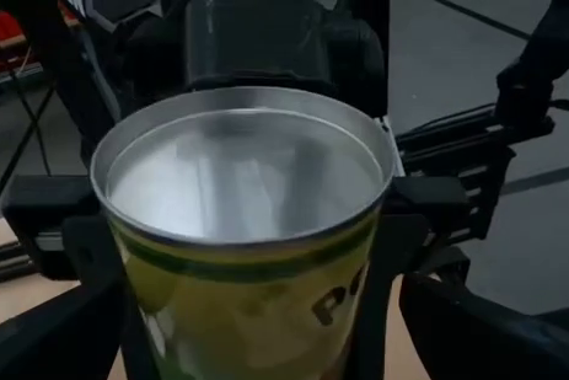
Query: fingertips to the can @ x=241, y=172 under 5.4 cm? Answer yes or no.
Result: Yes.
